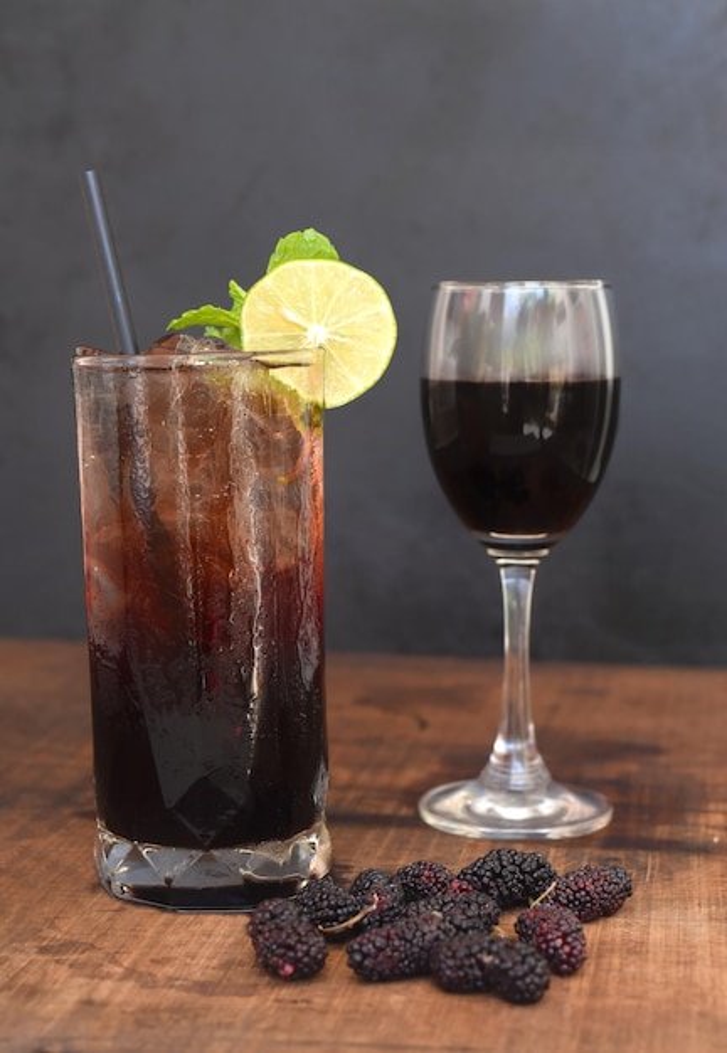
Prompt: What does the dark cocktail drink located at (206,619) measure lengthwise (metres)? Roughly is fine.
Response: 0.14

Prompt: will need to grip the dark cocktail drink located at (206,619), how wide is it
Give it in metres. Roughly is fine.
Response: 0.06

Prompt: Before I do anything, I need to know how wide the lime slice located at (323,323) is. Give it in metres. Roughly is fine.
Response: 0.04

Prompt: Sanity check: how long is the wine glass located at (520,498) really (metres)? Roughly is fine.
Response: 0.16

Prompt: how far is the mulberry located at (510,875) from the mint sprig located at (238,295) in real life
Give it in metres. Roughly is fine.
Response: 0.16

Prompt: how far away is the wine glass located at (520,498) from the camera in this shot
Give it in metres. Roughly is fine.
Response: 0.67

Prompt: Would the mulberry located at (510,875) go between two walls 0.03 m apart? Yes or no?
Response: yes

